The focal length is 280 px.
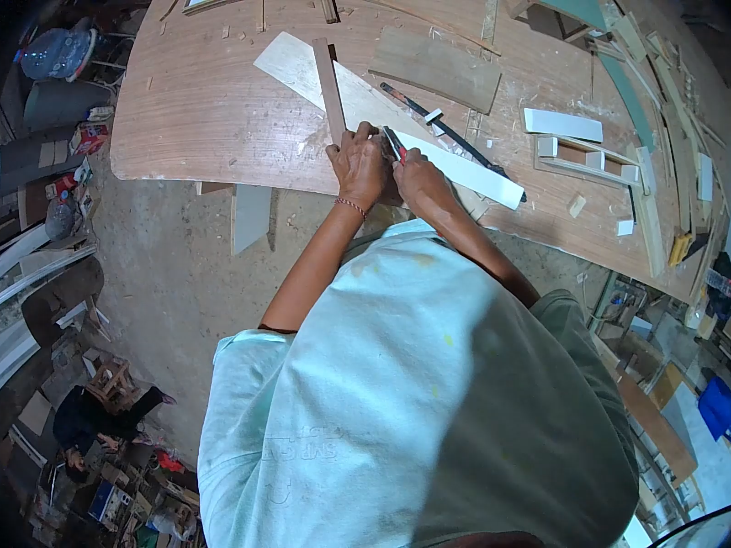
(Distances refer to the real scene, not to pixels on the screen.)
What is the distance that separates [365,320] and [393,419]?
3.52 inches

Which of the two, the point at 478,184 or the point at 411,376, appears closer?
the point at 411,376

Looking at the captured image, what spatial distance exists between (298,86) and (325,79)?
0.05 metres

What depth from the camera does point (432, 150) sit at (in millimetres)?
407

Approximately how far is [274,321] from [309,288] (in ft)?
0.18

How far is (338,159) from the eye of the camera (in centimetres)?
36.2

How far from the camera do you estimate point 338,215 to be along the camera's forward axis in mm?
341

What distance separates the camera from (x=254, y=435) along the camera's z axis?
182 millimetres

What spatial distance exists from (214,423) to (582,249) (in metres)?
0.69

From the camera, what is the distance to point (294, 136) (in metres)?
0.43

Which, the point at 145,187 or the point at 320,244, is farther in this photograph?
the point at 145,187

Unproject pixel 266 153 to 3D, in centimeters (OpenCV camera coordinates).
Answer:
(-17.3, -21.0, 43.6)

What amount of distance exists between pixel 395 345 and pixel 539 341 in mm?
127

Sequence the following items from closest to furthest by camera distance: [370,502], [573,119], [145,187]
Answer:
[370,502], [573,119], [145,187]

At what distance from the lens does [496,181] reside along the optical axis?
41.7 centimetres

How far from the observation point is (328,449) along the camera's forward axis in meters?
0.16

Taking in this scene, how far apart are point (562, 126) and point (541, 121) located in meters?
0.05

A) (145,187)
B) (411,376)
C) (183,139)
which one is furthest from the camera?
(145,187)

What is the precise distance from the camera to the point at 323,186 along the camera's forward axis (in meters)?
0.46

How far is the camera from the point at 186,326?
59.35 inches

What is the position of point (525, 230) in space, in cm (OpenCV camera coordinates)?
(30.7, -8.6, 47.5)

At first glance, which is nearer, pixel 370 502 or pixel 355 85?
pixel 370 502

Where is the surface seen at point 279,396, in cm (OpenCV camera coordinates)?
(-6.7, 9.3, 19.4)
